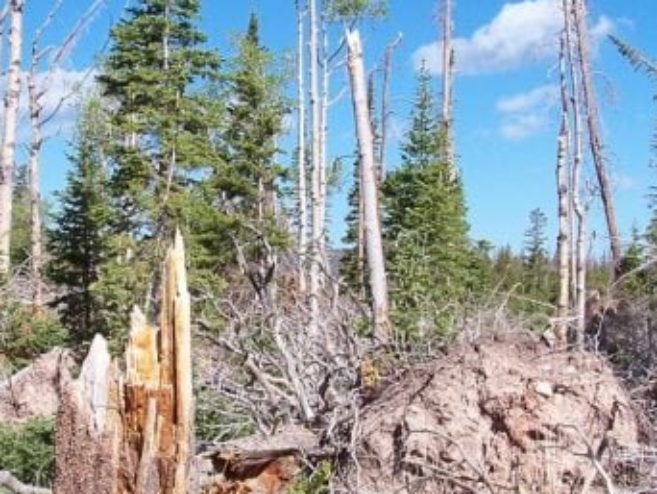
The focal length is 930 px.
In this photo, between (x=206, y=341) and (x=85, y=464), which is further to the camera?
(x=206, y=341)

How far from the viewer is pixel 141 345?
244 inches

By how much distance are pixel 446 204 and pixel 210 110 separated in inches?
385

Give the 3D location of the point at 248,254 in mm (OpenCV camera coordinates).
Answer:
(-1957, 191, 22687)

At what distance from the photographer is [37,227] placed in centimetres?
2677

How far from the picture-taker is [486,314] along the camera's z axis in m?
10.3

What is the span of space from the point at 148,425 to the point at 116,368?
52 centimetres

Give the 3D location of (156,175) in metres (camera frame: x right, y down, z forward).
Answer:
(-4.06, -1.67, 21.86)

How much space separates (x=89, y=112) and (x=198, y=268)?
8.16 m

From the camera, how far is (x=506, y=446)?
26.7 feet

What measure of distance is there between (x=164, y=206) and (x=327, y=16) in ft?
37.6

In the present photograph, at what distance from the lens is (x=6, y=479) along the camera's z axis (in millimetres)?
8772

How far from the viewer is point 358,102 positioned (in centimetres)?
1721

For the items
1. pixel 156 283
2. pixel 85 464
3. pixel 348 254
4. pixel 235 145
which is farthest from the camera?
pixel 348 254

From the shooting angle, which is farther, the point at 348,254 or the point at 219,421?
the point at 348,254

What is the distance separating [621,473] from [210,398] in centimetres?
444

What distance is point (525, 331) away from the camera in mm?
9787

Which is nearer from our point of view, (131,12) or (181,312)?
(181,312)

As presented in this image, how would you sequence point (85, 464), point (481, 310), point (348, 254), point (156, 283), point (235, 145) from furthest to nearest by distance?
1. point (348, 254)
2. point (235, 145)
3. point (156, 283)
4. point (481, 310)
5. point (85, 464)

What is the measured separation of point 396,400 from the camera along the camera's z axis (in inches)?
343

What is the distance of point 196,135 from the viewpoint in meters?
22.7

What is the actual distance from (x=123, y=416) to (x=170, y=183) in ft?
51.7

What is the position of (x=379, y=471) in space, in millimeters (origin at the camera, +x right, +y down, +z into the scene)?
(453, 2004, 8248)
